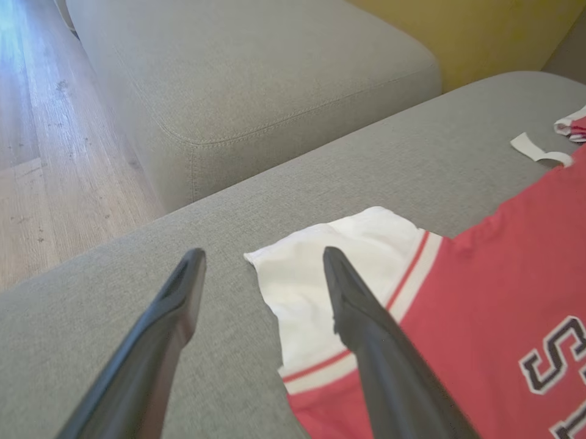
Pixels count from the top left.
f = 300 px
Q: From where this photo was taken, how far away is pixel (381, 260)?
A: From the lens, pixel (381, 260) is about 0.233 m away.
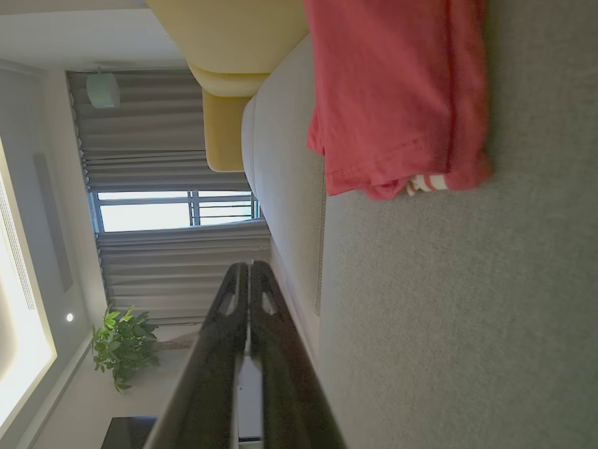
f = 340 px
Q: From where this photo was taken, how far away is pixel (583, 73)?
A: From the lens, pixel (583, 73) is about 0.123 m away.
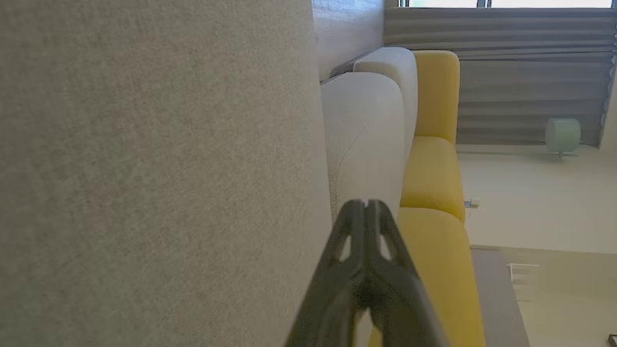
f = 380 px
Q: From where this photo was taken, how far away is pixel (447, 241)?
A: From the lens, pixel (447, 241) is about 1.459 m away.
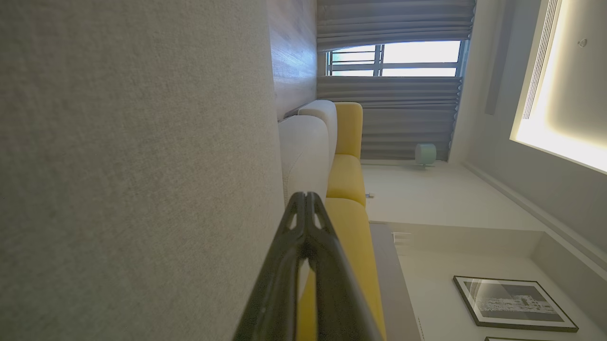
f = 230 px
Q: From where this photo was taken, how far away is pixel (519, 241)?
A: From the lens, pixel (519, 241) is about 1.865 m away.
